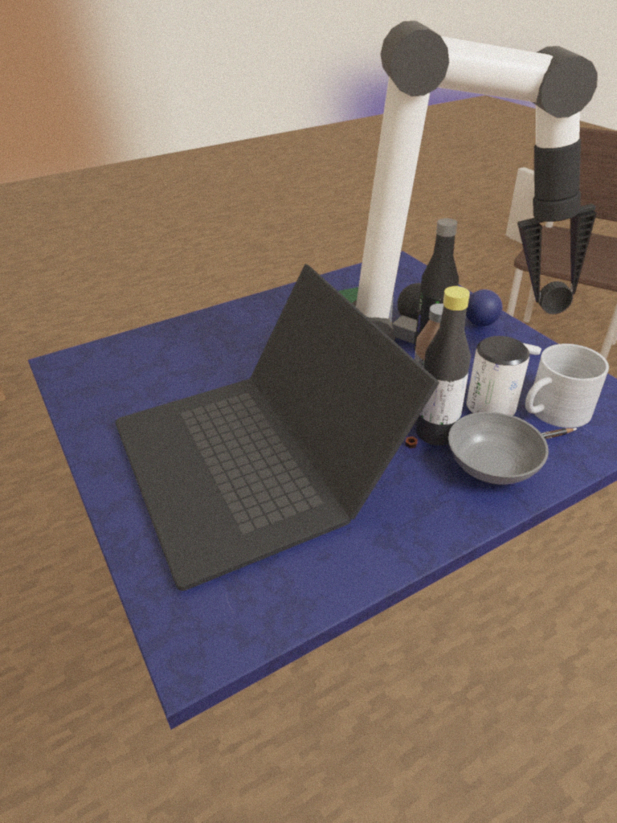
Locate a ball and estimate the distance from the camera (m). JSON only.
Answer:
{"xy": [484, 308], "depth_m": 1.077}

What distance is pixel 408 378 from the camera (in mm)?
713

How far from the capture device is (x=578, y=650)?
158.2cm

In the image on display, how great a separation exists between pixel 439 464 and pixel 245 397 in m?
0.316

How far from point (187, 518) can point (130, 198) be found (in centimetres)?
395.2

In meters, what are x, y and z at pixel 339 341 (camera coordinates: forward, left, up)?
(0.824, -0.042, 0.095)

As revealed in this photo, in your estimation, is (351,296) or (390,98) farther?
(351,296)

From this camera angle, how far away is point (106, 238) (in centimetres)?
369.7

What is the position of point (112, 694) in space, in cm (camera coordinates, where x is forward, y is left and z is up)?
(152.2, 49.2, -71.0)

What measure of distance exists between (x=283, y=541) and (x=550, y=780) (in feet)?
3.508

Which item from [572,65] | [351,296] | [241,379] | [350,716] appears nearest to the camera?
[572,65]

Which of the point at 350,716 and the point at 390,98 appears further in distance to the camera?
the point at 350,716

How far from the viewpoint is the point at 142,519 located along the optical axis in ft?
2.564

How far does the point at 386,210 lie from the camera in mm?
786

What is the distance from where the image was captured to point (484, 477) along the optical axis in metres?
0.781

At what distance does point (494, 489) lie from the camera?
80.7cm

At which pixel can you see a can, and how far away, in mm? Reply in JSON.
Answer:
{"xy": [497, 375], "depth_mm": 858}

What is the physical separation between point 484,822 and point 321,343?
3.682 feet

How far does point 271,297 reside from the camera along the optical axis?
4.020 feet
